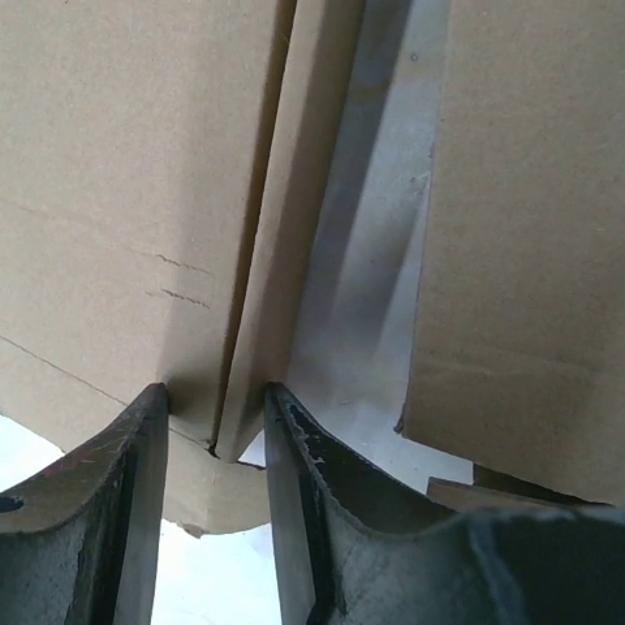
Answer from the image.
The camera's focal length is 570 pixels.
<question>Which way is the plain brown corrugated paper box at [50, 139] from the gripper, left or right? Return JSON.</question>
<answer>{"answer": "left"}</answer>
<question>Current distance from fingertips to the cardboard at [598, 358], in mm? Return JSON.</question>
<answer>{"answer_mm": 88}</answer>
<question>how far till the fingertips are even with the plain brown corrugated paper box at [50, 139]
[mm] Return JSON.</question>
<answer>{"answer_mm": 50}</answer>
